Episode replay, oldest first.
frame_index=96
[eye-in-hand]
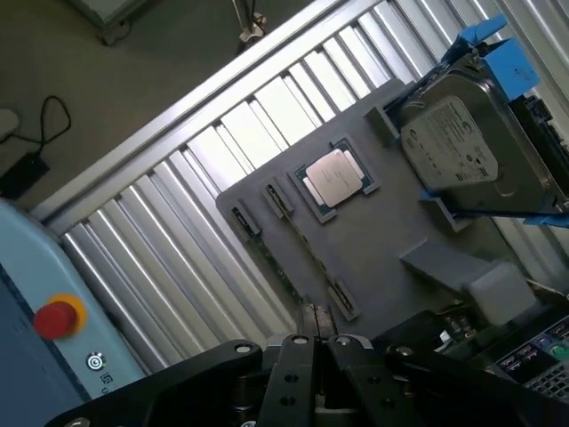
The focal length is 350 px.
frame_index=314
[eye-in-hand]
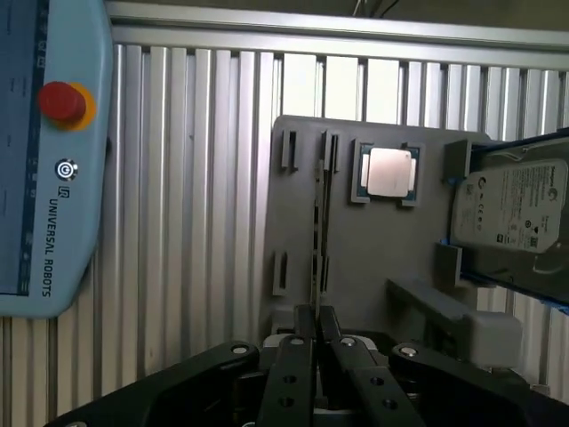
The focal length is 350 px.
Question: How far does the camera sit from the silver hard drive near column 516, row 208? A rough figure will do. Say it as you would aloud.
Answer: Twenty-four centimetres.

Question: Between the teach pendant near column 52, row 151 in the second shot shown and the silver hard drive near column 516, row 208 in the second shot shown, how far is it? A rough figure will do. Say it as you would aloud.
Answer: Thirty-five centimetres.

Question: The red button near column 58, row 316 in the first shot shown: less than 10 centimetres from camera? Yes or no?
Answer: No.

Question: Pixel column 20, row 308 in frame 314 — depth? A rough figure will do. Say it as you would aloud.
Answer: Twenty-eight centimetres.

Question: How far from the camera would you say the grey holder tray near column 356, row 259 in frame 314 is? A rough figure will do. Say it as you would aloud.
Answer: Thirty-three centimetres.

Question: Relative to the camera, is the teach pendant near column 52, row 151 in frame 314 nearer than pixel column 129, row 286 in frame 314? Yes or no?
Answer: Yes.

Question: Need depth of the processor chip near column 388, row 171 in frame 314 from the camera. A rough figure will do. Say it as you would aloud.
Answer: Thirty-one centimetres.

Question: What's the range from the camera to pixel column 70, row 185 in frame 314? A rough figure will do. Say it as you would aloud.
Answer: Twenty-eight centimetres.

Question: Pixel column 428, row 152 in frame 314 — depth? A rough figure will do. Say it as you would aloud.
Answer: Thirty-three centimetres.

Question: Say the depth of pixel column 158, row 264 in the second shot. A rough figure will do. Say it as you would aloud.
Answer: Thirty-two centimetres.

